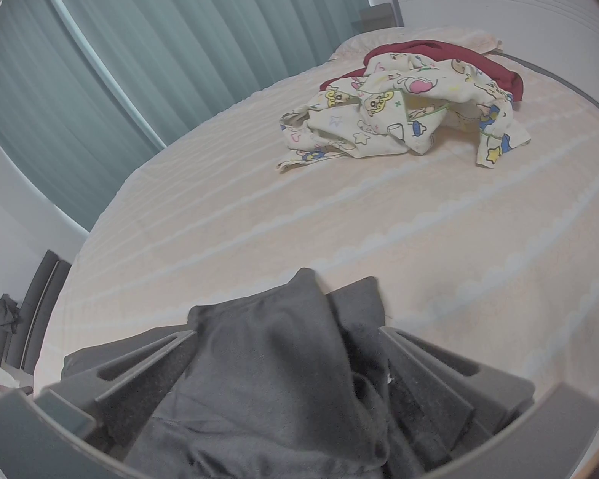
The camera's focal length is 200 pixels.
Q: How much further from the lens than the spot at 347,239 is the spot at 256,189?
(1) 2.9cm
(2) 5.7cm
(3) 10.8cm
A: 3
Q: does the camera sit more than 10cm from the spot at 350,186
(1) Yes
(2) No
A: 1
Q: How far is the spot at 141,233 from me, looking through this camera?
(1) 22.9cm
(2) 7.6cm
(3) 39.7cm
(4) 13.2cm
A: 3
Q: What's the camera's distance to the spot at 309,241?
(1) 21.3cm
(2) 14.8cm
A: 1
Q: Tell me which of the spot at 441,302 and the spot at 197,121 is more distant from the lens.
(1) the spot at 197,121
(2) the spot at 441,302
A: 1
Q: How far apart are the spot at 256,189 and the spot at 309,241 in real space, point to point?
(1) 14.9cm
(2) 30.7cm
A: 1
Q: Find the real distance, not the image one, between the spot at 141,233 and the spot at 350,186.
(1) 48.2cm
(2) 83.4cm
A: 1
